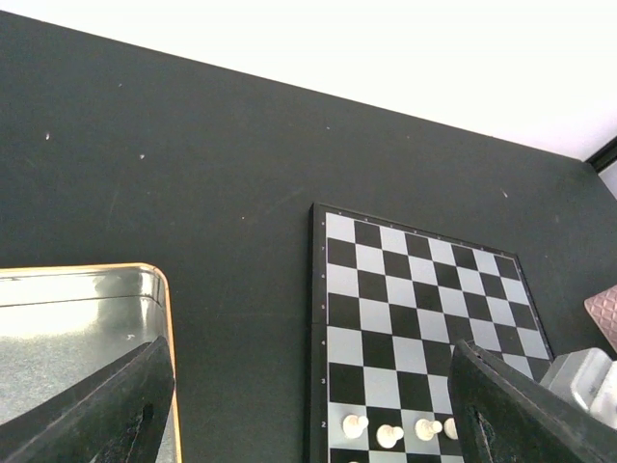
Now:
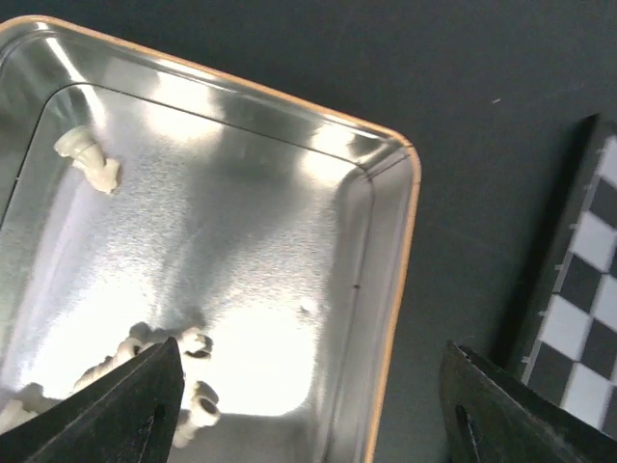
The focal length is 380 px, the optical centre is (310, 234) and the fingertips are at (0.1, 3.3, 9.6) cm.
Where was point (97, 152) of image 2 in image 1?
out of view
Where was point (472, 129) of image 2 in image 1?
[231, 241]
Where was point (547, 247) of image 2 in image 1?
[311, 296]
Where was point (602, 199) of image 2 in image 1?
[336, 252]
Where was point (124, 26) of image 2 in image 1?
out of view
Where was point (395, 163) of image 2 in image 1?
[158, 283]
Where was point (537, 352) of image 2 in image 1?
[329, 371]
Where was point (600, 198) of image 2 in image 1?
[333, 251]
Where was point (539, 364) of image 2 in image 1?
[333, 378]
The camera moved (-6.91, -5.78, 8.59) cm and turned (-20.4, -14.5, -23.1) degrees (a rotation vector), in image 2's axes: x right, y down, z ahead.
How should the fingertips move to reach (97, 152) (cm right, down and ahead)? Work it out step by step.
Same point in image 1: out of view, so can't triangulate
Depth by eye: about 18.7 cm
Right of the camera = (x - centre x) * depth / focal length = (97 - 310) * 18.7 / 380 = -10.5 cm
Down from the camera = (y - centre y) * depth / focal length = (152 - 234) * 18.7 / 380 = -4.0 cm
From the fingertips = (right, down, depth) - fingertips = (-10.5, -4.0, 18.7) - (0.1, 3.3, 9.6) = (-10.6, -7.3, 9.1) cm
Between the fingers? no
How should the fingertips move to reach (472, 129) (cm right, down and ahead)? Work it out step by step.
Same point in image 1: (231, 241)
Lens distortion: small
With the camera's turn undone = (231, 241) rotated by (20.4, 14.5, 23.1) degrees = (357, 91)
Parallax in x = 357 - 472 = -115 px
Pixels from centre = 357 - 310 = 47 px
Depth = (focal length * move right - pixels from centre * move ahead) / parallax = (380 * (-6.91) - 47 * 8.59) / (-115) = (-2625.8 - 403.73) / (-115) = -3029.53 / (-115) = 26.3 cm
Right of the camera: about 11.4 cm
Down from the camera: about -7.3 cm
From the fingertips = (right, down, depth) - fingertips = (11.4, -7.3, 26.3) - (0.1, 3.3, 9.6) = (11.3, -10.6, 16.7) cm
Between the fingers? no
